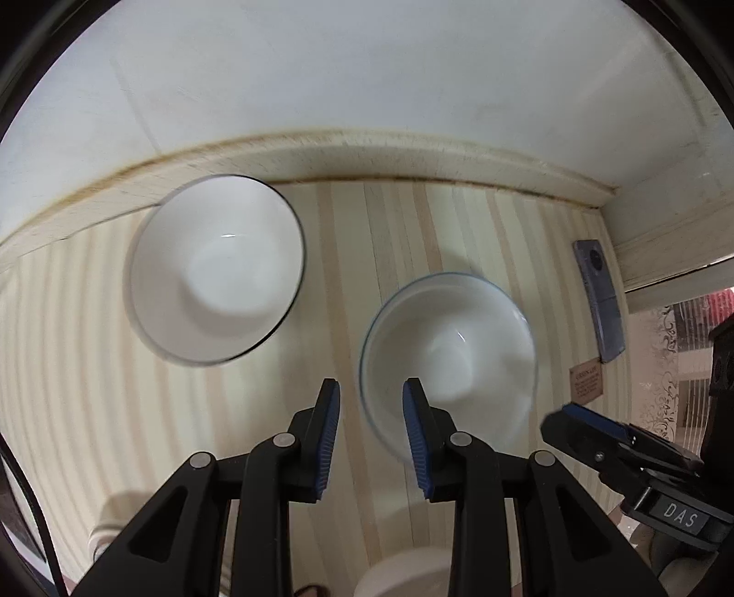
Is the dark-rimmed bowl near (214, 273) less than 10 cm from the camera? No
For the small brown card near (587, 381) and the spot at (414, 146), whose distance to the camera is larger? small brown card near (587, 381)
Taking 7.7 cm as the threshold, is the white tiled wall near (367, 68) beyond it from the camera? Yes
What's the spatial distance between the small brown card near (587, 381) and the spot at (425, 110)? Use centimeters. 32.6
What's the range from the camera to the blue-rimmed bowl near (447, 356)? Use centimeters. 16.9
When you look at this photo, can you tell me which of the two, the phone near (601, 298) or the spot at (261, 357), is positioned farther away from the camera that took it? phone near (601, 298)
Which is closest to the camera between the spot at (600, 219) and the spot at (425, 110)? spot at (425, 110)
